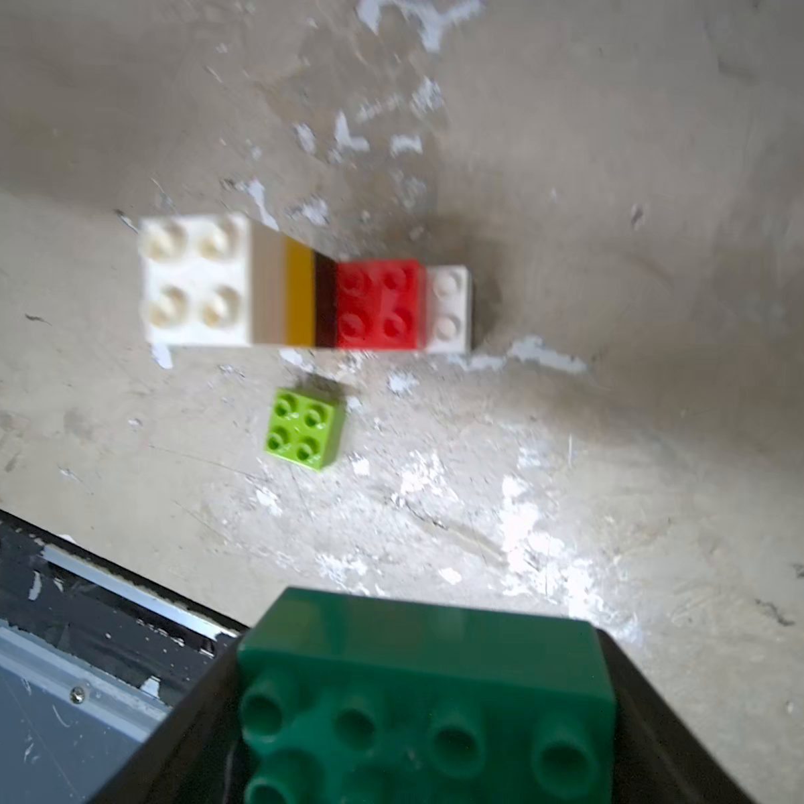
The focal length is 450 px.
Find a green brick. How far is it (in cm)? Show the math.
Position in the image: (405, 701)
Endpoints: (242, 696), (613, 696)
Size in the image = 613 - 242 = 371 px
Physical size ≈ 6.2 cm
Distance from the camera = focal length · physical size / size in the image = 450 · 6.2 / 371 = 7.5 cm
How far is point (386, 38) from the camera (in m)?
0.218
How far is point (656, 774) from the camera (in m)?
0.063
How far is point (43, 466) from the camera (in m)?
0.285
